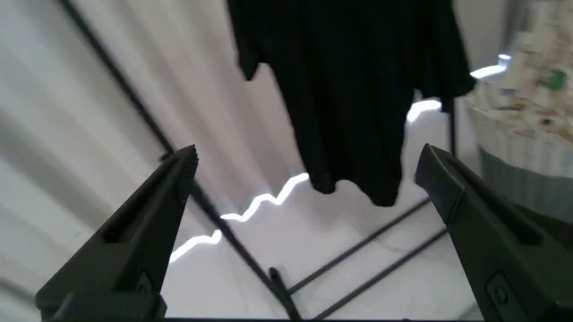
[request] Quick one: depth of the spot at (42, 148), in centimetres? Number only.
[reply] 98.5
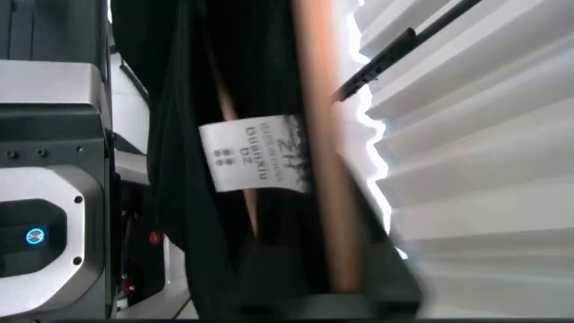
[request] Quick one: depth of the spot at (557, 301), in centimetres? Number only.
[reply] 79.0
